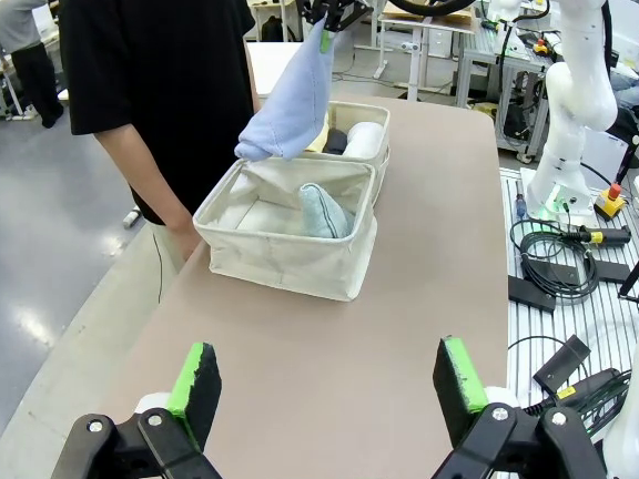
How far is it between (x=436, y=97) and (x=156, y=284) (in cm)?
283.7

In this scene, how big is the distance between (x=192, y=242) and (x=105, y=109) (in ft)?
1.245

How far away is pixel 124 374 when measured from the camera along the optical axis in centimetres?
57.3

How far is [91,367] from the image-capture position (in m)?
1.517

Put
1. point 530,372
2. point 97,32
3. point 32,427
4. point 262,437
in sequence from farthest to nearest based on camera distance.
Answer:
point 32,427 > point 530,372 > point 97,32 > point 262,437

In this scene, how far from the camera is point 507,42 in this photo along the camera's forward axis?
199.9cm

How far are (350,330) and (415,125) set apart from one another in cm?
68.5

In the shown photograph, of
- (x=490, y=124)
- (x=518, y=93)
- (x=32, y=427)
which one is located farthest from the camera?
(x=518, y=93)

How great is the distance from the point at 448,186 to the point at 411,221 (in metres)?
0.159

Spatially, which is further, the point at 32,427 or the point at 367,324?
the point at 32,427

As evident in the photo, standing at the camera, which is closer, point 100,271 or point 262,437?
point 262,437

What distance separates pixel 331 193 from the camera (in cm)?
77.9

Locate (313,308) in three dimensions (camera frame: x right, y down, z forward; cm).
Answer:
(-1.0, 11.5, 66.0)

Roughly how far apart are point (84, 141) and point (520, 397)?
361.0 centimetres

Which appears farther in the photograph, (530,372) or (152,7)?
(530,372)

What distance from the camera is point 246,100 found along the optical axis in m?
0.909

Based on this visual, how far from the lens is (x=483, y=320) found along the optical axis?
2.058 feet

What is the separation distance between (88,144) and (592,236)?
139.22 inches

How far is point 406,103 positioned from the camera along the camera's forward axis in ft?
3.886

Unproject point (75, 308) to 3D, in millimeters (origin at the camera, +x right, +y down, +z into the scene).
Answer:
(-1248, 354, 1776)

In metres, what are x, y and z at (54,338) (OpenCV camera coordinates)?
(-1.310, 0.489, 1.643)

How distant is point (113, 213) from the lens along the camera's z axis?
229.9cm

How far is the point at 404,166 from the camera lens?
93.8cm
